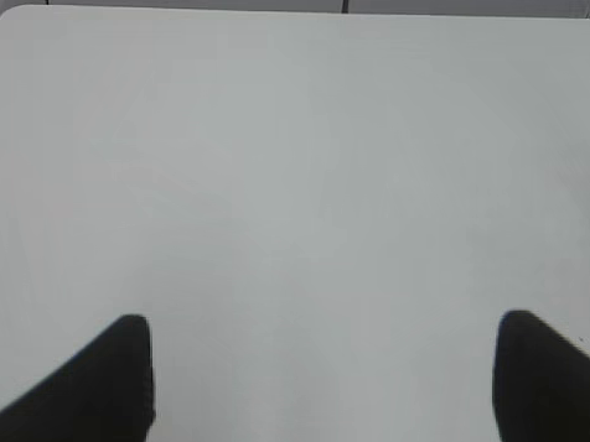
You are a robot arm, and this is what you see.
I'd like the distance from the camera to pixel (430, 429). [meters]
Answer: 0.339
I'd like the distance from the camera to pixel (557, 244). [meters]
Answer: 0.429
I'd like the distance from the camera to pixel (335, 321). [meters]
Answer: 0.381
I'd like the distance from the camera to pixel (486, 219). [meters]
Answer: 0.442
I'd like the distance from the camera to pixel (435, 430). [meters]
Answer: 0.339
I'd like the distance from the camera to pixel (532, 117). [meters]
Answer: 0.526
